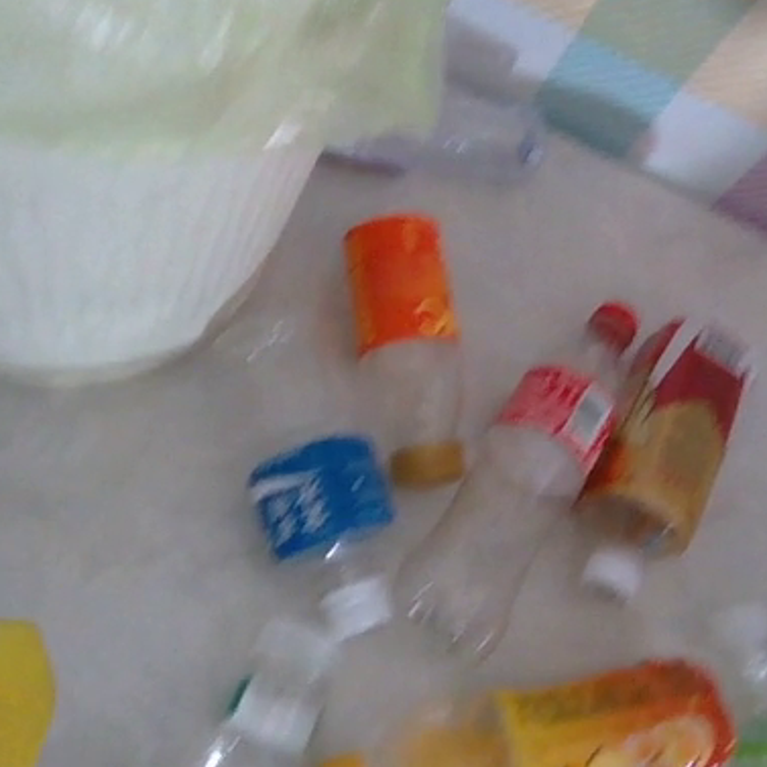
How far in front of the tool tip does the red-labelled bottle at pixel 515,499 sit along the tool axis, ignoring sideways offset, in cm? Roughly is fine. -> ~29 centimetres
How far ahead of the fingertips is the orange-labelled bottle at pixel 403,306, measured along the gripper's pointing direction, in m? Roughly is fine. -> ~0.33 metres
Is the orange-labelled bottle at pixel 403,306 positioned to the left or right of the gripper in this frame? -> left
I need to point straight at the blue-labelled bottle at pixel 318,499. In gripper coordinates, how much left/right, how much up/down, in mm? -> 57 millimetres to the left, 147 millimetres down
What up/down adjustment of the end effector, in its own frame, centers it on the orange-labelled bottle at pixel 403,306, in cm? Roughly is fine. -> 9 centimetres down
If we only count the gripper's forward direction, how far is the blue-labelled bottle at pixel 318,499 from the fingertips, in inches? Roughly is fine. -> ~9 inches
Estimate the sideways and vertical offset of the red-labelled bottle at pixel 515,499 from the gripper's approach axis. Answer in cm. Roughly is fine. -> 4 centimetres to the right, 19 centimetres down
